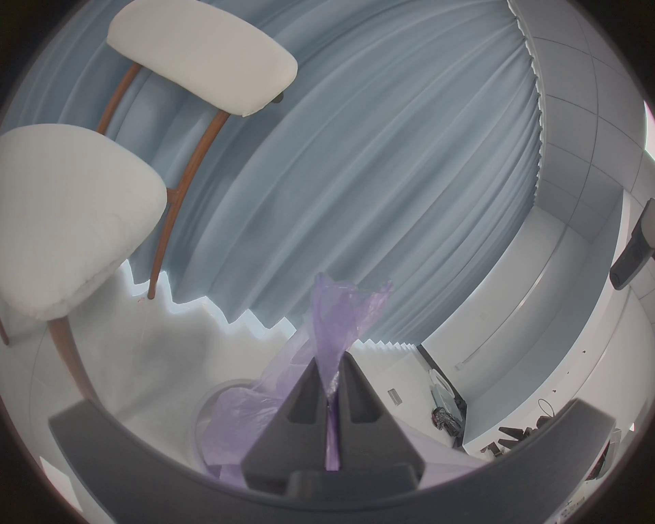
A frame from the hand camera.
Out of the point at x=345, y=102 and the point at x=413, y=158, which is closer in? Answer: the point at x=345, y=102
The point at x=423, y=266 is how far from the camera? Answer: about 37.9 inches
Relative to the camera, is the point at x=482, y=186 farther off than the point at x=277, y=239? True or false? Answer: true
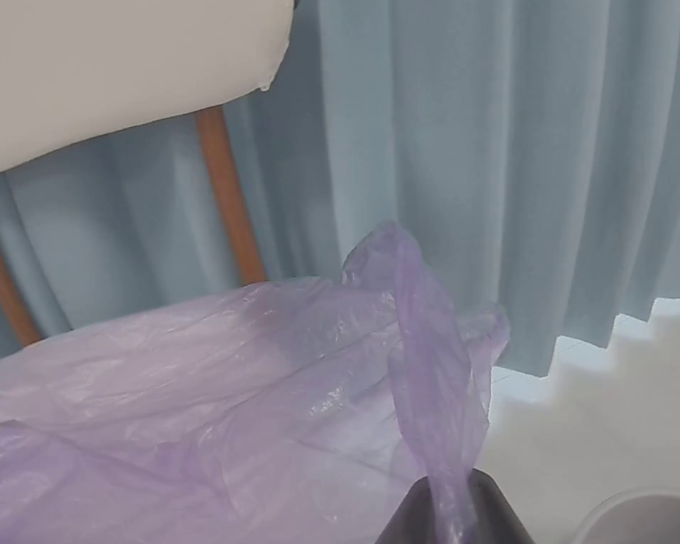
Out of the point at x=674, y=180 and the point at x=620, y=324, which is closer in? Answer: the point at x=674, y=180
The point at x=641, y=203 is how far from the camera? Answer: about 20.6 inches
Relative to the camera, is the point at x=429, y=235 farther off than the point at x=308, y=186? True or false? Answer: true
